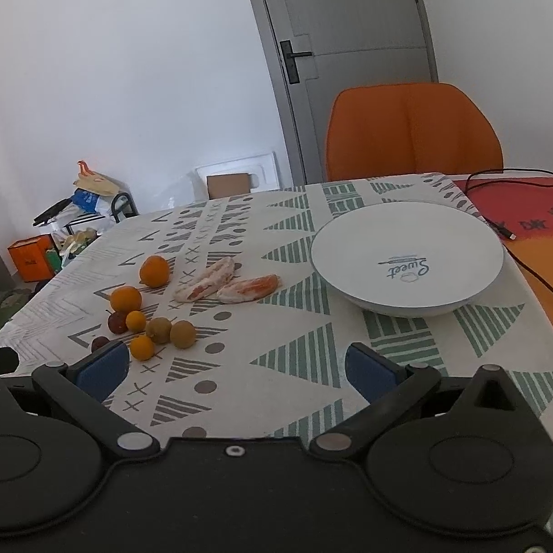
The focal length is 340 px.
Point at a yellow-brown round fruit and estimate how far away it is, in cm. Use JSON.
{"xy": [183, 332], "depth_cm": 32.0}
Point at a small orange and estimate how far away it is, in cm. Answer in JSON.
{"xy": [156, 269], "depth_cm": 42.7}
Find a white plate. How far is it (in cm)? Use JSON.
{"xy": [408, 259], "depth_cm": 34.4}
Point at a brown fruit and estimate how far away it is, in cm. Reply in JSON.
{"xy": [118, 320], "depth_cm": 36.7}
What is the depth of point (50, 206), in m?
2.24
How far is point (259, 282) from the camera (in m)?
0.36
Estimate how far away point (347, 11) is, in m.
1.29
